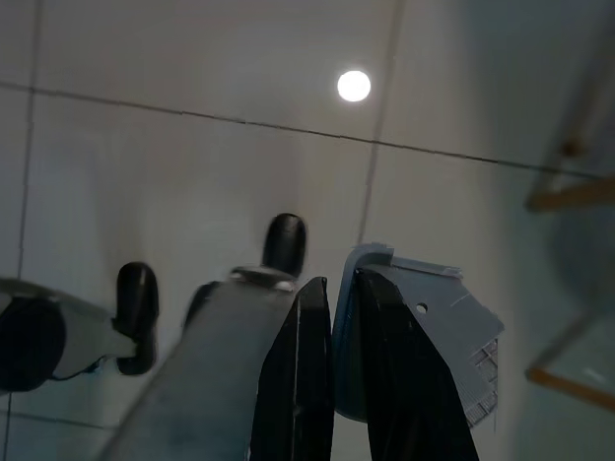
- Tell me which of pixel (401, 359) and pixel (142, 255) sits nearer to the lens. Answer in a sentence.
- Pixel (401, 359) is nearer.
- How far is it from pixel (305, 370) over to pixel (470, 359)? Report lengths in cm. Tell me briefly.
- approx 5.3 cm
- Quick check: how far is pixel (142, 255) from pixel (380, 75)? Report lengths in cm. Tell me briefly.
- Somewhere around 51.8 cm.
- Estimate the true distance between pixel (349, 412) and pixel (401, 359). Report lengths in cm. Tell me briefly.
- Somewhere around 3.3 cm.
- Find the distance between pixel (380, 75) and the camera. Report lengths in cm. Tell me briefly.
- About 67.5 cm.
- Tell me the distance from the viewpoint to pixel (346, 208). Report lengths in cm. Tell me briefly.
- 68.5 cm from the camera.
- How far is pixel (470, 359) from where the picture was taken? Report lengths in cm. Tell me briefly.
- 10.3 cm or so.
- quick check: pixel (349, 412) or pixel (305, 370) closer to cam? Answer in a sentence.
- Pretty sure it's pixel (305, 370).
